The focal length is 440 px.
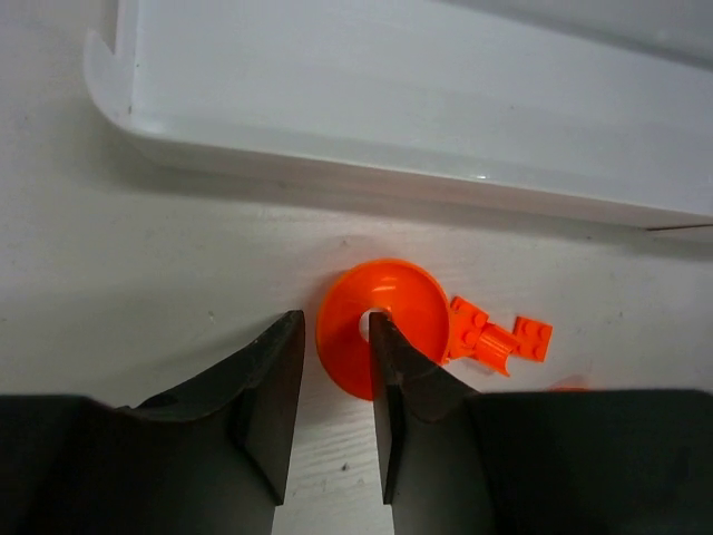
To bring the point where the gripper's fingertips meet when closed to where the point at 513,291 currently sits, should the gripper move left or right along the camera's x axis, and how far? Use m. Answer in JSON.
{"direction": "right", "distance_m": 0.069}

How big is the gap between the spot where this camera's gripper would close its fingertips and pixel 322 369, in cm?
2.0

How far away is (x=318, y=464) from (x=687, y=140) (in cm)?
21.2

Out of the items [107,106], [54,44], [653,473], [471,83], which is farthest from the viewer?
[471,83]

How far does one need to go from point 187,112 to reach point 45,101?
41 millimetres

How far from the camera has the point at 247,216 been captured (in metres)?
0.147

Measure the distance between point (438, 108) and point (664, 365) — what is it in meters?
0.158

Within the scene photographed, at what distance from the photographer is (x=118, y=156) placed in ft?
0.446

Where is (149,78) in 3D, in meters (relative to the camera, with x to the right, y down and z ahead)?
(-0.066, -0.061, 0.136)

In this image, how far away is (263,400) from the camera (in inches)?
3.22

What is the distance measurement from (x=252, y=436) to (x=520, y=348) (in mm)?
131

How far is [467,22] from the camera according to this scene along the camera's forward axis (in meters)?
0.164

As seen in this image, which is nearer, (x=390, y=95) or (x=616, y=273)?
(x=390, y=95)

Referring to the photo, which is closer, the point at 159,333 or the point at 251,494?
the point at 251,494

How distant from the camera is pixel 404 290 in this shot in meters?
0.154

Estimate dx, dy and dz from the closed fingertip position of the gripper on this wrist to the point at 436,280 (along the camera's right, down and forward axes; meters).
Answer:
(0.035, -0.014, 0.018)

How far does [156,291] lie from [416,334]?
8.9 cm

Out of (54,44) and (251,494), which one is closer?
(251,494)

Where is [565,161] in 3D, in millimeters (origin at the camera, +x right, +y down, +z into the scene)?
(85, -46, 178)

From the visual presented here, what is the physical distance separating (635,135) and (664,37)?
0.129 ft

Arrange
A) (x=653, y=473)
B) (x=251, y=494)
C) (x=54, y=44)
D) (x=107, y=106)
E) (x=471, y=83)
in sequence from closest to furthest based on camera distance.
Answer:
(x=653, y=473)
(x=251, y=494)
(x=107, y=106)
(x=54, y=44)
(x=471, y=83)

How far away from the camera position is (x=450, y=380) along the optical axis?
8.6 cm

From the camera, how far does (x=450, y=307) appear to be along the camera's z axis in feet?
0.548

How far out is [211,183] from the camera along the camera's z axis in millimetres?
144

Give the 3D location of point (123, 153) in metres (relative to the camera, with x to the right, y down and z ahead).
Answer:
(-0.074, -0.038, 0.136)

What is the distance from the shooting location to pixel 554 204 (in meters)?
0.153

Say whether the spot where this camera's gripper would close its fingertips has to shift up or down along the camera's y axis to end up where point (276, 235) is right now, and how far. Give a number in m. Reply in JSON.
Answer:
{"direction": "up", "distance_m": 0.029}
